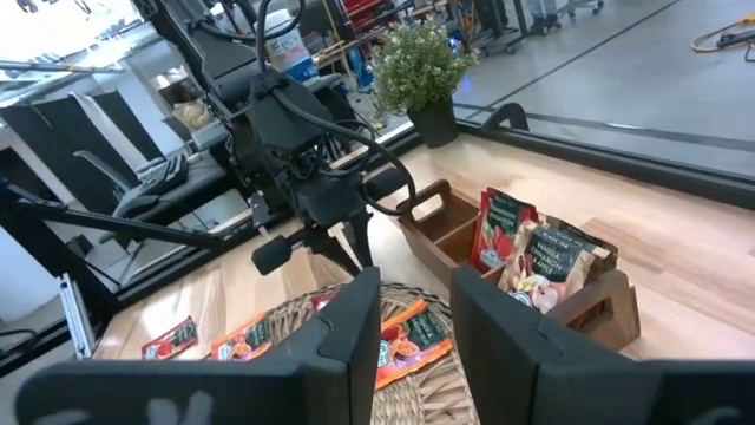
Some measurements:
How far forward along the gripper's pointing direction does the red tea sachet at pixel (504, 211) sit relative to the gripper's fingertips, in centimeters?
23.1 centimeters

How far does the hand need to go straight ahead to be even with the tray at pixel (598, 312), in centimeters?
11.4 centimeters

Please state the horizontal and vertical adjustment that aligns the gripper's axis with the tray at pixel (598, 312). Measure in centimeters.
Right: 13.1 centimeters and down: 9.1 centimeters

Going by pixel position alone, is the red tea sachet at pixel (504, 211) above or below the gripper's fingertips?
Above

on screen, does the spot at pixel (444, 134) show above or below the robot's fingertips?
Above

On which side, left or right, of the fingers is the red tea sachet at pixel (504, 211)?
Right

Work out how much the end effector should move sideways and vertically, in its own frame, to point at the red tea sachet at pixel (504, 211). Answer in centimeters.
Right: 10.1 centimeters and down: 6.5 centimeters

